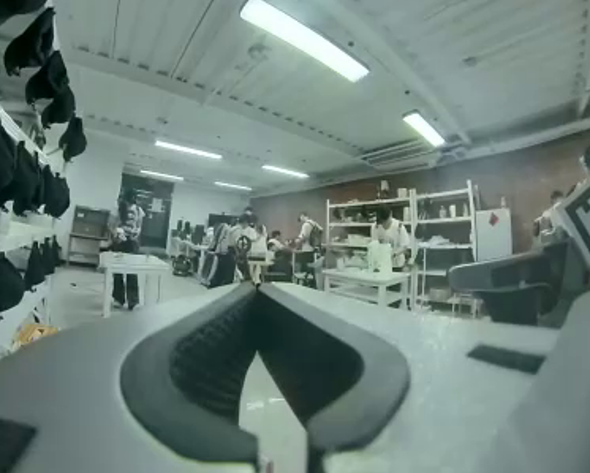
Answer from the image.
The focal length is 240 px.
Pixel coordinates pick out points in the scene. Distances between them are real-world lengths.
d(the spot at column 236, row 193, the spot at column 405, row 2): 5.29m
d(the spot at column 222, row 67, the spot at column 100, row 203): 3.75m
d(the spot at column 70, row 239, the spot at column 165, row 252): 2.02m
larger camera distance the spot at column 222, row 67 or the spot at column 329, row 192: the spot at column 329, row 192
the spot at column 405, row 2 z distance from camera: 1.20m
the spot at column 100, row 203-the spot at column 236, row 193 closer to camera: the spot at column 100, row 203
lens-to-spot at column 70, row 239 distance: 3.55m
